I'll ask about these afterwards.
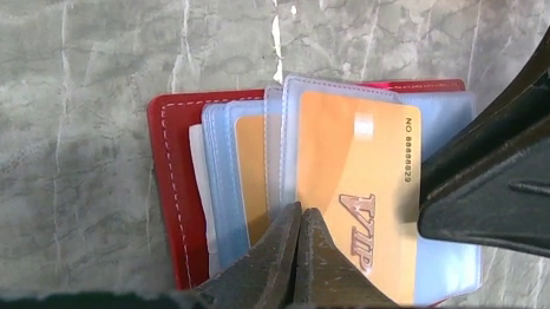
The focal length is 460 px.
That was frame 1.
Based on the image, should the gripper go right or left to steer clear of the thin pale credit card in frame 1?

Left.

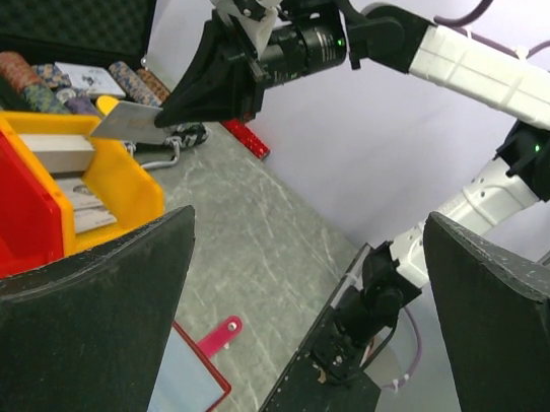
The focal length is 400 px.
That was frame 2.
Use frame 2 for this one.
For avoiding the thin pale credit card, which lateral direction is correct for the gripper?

Right.

